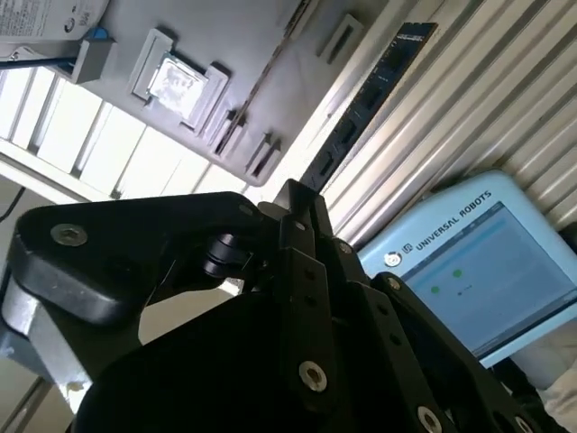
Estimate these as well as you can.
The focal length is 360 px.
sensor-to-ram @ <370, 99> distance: 145 mm
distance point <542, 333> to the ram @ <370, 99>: 379 mm
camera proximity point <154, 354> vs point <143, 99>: point <154, 354>
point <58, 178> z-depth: 331 mm
